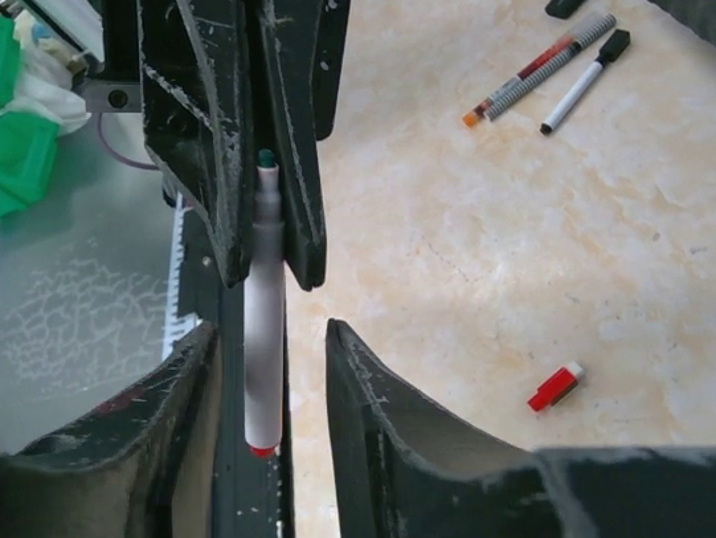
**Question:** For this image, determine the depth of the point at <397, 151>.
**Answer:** ~543mm.

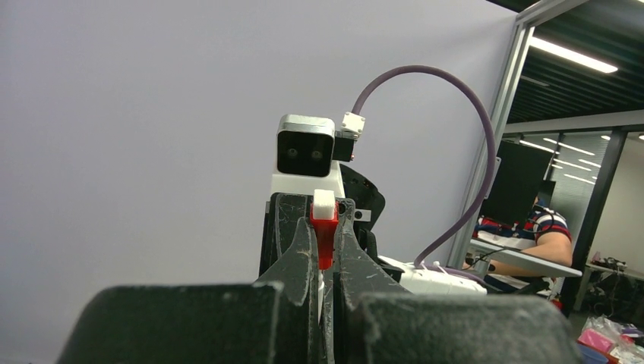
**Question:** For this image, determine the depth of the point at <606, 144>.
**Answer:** ~3856mm.

